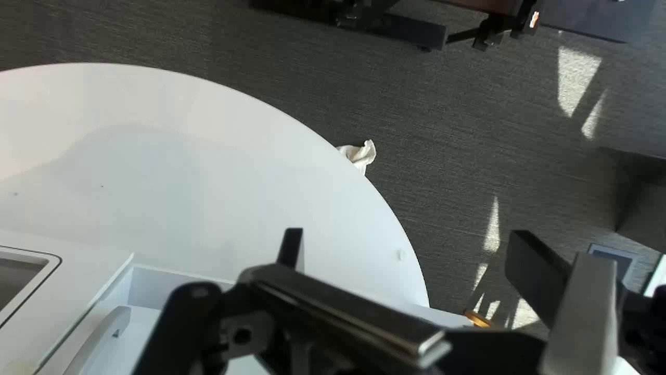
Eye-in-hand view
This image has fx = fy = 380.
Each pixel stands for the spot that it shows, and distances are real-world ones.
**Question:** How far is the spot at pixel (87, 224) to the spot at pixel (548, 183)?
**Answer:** The estimated distance from the spot at pixel (548, 183) to the spot at pixel (87, 224) is 147.7 cm.

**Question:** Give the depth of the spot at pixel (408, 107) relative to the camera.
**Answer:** In this image, the depth of the spot at pixel (408, 107) is roughly 130.6 cm.

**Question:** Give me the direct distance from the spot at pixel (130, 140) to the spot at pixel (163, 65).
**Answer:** From the spot at pixel (130, 140) to the spot at pixel (163, 65) it is 77.4 cm.

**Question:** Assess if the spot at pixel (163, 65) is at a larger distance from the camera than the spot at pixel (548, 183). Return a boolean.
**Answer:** false

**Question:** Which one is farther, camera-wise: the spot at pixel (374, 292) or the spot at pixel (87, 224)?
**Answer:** Between the spot at pixel (374, 292) and the spot at pixel (87, 224), the one lying at greater depth is the spot at pixel (374, 292).

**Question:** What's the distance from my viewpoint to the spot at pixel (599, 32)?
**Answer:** The depth of the spot at pixel (599, 32) is 55.4 cm.

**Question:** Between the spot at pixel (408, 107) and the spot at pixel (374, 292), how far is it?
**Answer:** The 3D distance between the spot at pixel (374, 292) and the spot at pixel (408, 107) comes to 82.7 cm.

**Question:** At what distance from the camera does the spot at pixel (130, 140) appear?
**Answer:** The distance from the camera to the spot at pixel (130, 140) is 52.5 cm.

